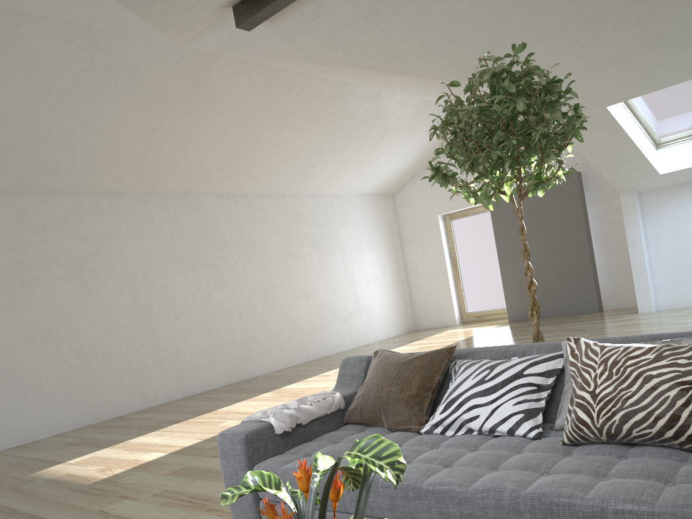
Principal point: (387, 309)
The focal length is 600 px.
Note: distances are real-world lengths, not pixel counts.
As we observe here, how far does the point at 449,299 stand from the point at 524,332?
306cm

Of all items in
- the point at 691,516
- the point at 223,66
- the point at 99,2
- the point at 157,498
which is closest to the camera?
the point at 691,516

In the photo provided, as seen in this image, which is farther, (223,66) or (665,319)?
(665,319)

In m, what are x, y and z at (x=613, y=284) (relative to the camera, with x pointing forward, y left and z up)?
(9.57, -3.61, 0.40)

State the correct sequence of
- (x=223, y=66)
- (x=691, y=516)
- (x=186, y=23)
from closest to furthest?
(x=691, y=516), (x=186, y=23), (x=223, y=66)

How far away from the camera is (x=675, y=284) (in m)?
8.21

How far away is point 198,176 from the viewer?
8.17 metres

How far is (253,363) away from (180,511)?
578 cm

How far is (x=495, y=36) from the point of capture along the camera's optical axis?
18.0 ft

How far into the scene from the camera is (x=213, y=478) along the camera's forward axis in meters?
3.85

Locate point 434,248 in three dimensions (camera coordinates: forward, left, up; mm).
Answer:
(11623, -918, 1181)

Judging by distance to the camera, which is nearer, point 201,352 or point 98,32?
point 98,32

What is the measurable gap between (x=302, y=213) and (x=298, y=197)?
0.91 ft

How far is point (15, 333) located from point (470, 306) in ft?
24.8

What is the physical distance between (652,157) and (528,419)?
6554mm

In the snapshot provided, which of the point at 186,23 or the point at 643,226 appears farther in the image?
the point at 643,226

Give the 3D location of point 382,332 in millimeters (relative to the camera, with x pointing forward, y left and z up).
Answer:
(11358, 102, -446)

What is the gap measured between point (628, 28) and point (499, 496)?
4.99 metres

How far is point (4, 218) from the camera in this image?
666cm

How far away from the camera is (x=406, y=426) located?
2.54m

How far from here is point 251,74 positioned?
22.2 ft

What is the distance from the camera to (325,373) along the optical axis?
26.3ft

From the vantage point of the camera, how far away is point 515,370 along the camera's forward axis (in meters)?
2.30
